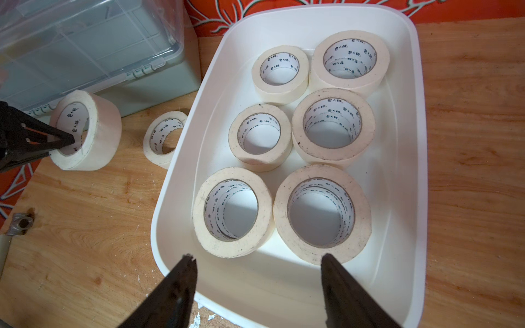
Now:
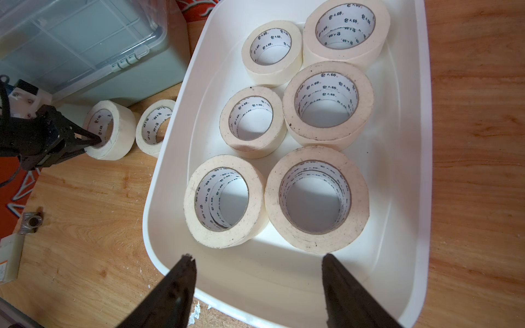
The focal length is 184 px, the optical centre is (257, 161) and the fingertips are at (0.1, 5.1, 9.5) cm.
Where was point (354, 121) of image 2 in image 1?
[358, 144]
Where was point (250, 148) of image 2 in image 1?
[258, 162]
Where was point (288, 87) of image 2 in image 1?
[297, 109]
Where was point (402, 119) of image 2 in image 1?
[399, 144]
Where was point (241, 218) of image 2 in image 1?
[250, 229]
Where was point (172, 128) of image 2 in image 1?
[184, 138]
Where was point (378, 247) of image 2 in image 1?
[377, 263]
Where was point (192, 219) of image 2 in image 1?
[201, 228]
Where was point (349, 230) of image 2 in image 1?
[353, 245]
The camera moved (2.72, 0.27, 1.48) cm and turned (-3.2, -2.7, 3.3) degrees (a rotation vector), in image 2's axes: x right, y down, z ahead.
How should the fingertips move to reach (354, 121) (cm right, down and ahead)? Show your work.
Match in image 1: (358, 144)
Lens distortion: small
With the camera's turn undone = (358, 144) rotated by (3.2, 2.7, -3.3) degrees = (369, 127)
Shift in x = 369 - 354 = 15 px
Pixels from centre = 369 - 257 = 112 px
Depth = (focal length × move right - pixels from centre × move ahead) / shift = (184 × 2.72 - 112 × 1.48) / 15 = (500.48 - 165.76) / 15 = 334.72 / 15 = 22.3 cm
Right of the camera ≈ 11.8 cm
Down from the camera ≈ -4.5 cm
Offset = (right, down, depth) - fingertips = (11.8, -4.5, 22.3) - (0.1, 5.1, 9.5) = (11.7, -9.6, 12.8) cm
Between the fingers? no
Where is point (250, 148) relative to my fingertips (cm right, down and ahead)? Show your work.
Match in image 1: (258, 162)
Lens distortion: small, but non-square pixels can throw off triangulation
Depth by eye ≈ 29.7 cm
Right of the camera ≈ -1.2 cm
Down from the camera ≈ -1.8 cm
Offset = (right, down, depth) - fingertips = (-1.2, -1.8, 29.7) - (0.1, 5.1, 9.5) = (-1.3, -6.9, 20.2) cm
Between the fingers? no
